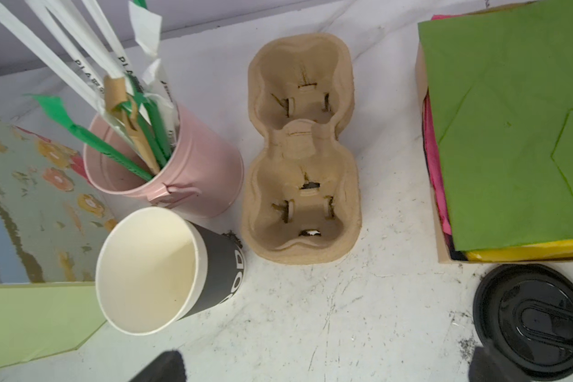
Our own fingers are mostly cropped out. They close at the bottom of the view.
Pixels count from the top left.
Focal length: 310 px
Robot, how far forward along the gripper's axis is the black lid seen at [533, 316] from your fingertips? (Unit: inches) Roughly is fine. 5 in forward.
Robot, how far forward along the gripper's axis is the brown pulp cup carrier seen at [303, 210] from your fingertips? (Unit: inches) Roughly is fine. 8 in forward.
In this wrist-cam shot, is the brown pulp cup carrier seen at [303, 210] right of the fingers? no
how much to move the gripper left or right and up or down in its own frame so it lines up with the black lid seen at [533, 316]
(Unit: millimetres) In the end effector's frame, pointing the fingers straight at the black lid seen at [533, 316] calls for a shift of 175 mm to the right and 113 mm down.
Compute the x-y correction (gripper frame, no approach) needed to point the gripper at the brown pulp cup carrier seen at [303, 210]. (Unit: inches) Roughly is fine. Move 1 in to the left and 3 in down.
